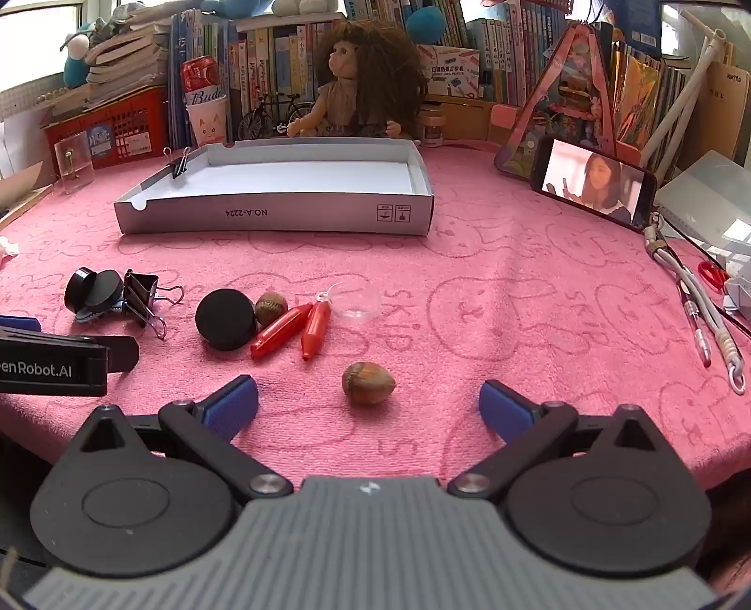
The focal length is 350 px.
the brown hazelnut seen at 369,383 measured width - 2.3 cm.
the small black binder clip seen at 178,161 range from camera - 37.1 cm.
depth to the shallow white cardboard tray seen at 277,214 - 27.0 cm.
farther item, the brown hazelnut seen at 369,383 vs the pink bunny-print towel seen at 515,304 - The pink bunny-print towel.
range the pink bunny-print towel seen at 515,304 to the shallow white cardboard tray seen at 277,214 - 19.2 cm.
